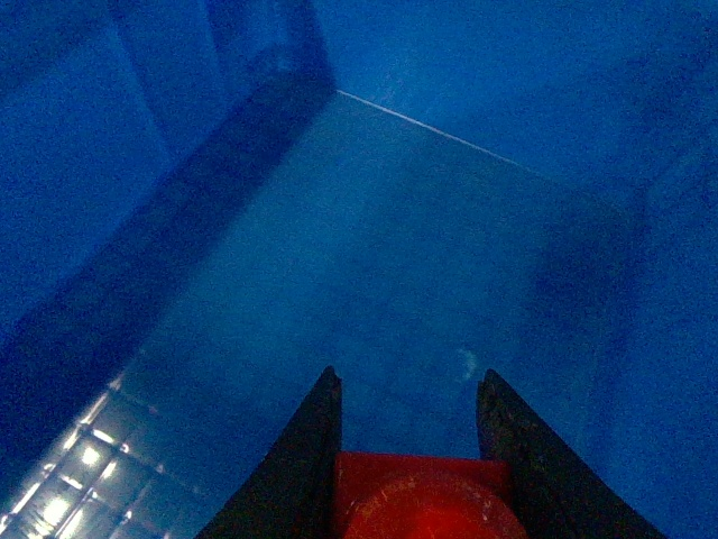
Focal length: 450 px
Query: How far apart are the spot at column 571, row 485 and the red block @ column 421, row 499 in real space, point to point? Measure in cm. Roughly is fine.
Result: From the spot at column 571, row 485 to the red block @ column 421, row 499 it is 2 cm.
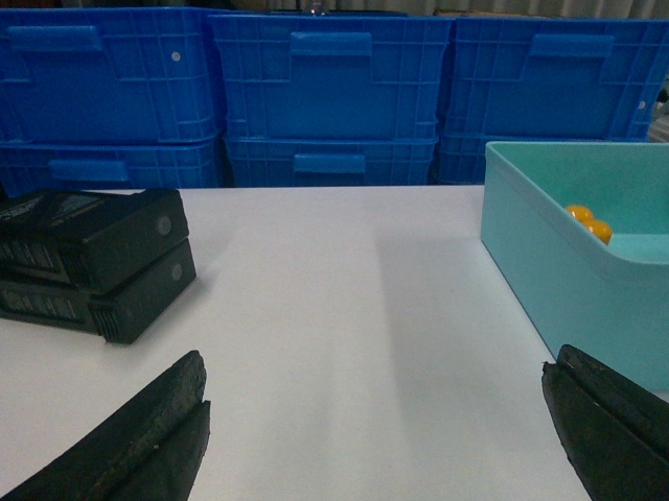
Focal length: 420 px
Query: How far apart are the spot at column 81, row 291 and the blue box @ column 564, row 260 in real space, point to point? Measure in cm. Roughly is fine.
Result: From the spot at column 81, row 291 to the blue box @ column 564, row 260 it is 32 cm.
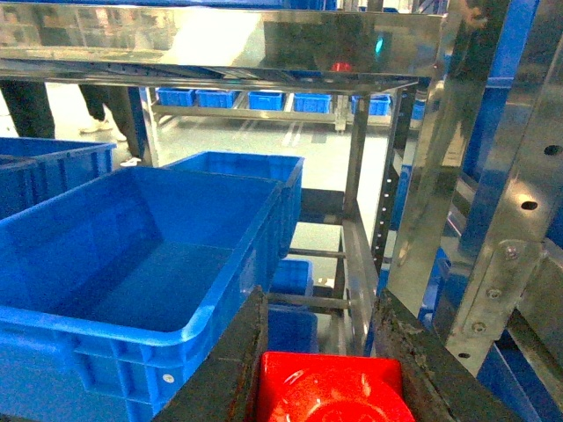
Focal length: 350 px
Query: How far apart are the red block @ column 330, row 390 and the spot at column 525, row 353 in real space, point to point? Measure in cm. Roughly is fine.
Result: From the red block @ column 330, row 390 to the spot at column 525, row 353 it is 39 cm.
